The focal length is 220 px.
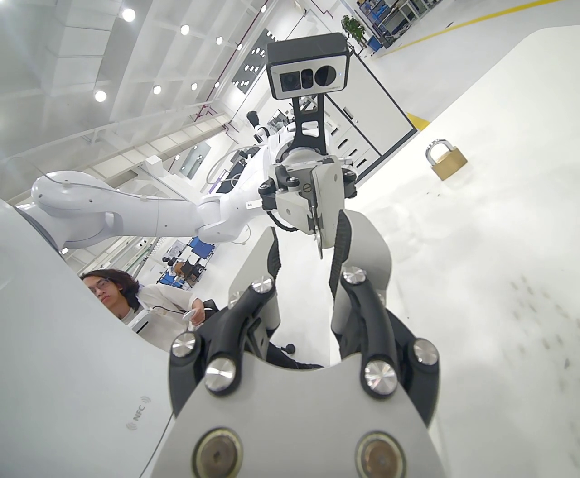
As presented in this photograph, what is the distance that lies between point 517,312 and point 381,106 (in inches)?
97.75

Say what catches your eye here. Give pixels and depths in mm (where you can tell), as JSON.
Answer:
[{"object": "brass padlock", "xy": [446, 160], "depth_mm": 333}, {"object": "small silver key", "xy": [320, 242]}, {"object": "white table", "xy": [499, 226], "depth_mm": 229}]

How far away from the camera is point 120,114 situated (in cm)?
400.9

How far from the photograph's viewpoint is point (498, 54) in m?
1.705

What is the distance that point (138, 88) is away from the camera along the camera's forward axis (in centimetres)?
395.4

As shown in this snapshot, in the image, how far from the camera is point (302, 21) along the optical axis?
521.5 cm

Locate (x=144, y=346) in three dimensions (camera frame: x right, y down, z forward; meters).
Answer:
(-0.241, 0.192, 0.328)

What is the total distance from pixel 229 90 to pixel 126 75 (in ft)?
9.075

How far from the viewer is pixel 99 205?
0.392m

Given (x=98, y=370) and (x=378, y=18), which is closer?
(x=98, y=370)

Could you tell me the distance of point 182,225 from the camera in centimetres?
49.5

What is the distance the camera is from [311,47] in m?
0.165

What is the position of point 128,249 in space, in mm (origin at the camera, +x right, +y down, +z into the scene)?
(-3890, 496, 4852)

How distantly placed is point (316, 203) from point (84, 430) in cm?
36.3

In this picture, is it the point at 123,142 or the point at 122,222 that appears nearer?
the point at 122,222

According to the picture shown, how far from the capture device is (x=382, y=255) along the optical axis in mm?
94

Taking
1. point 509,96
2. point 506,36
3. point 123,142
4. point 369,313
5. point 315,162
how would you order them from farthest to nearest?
point 123,142 → point 506,36 → point 509,96 → point 315,162 → point 369,313

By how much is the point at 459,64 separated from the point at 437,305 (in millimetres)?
3106
